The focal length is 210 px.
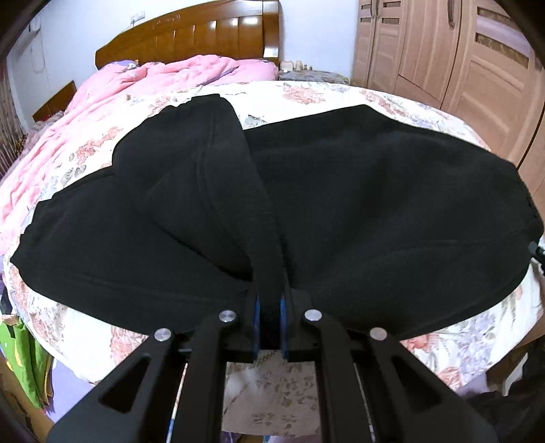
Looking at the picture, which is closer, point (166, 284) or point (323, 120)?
point (166, 284)

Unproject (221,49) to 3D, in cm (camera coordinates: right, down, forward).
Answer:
(-35.7, -128.9, 113.0)

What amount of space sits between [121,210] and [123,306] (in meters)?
0.103

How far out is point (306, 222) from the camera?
0.519ft

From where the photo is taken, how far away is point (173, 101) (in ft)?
1.300

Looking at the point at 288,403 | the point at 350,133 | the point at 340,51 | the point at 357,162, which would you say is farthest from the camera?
the point at 340,51

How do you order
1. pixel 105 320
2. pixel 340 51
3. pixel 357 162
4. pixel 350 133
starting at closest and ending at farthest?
pixel 105 320, pixel 357 162, pixel 350 133, pixel 340 51

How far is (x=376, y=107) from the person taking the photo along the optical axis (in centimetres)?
33.2

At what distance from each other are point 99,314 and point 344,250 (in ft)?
0.670

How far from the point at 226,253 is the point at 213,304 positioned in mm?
37

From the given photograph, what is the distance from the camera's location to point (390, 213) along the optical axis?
16.1 cm

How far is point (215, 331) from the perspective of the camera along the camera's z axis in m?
0.071

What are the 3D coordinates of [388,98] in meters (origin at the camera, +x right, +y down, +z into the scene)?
(0.276, -0.296, 0.375)

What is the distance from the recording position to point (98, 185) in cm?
20.4

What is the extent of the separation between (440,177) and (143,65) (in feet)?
5.514

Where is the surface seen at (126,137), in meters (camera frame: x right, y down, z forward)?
(-0.213, -0.129, 0.241)

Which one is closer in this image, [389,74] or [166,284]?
[166,284]

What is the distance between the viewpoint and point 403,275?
126mm

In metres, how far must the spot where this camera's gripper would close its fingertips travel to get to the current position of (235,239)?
0.038

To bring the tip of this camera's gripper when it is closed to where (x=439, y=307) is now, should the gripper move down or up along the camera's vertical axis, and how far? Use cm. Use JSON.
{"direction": "down", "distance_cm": 2.7}

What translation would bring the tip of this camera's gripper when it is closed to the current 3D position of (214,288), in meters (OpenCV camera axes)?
(-0.037, 0.008, 0.005)

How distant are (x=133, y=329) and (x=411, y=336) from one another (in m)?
0.200

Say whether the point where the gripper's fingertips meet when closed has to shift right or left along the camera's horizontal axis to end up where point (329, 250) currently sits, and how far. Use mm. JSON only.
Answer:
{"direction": "right", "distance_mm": 42}

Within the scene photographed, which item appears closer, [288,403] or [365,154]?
[288,403]

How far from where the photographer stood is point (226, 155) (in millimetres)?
189

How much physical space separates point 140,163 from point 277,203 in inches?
6.73

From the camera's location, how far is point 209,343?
0.211 feet
